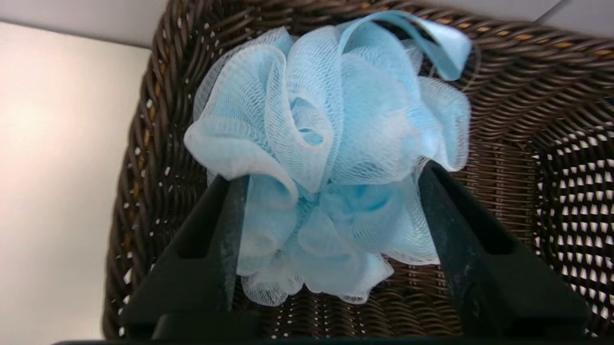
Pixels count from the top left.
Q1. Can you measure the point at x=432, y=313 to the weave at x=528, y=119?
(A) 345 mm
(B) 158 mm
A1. B

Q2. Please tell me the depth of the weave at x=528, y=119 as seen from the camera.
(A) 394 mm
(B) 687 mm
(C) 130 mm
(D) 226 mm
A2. D

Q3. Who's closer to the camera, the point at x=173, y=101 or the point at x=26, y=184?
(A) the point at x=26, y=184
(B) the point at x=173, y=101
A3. B

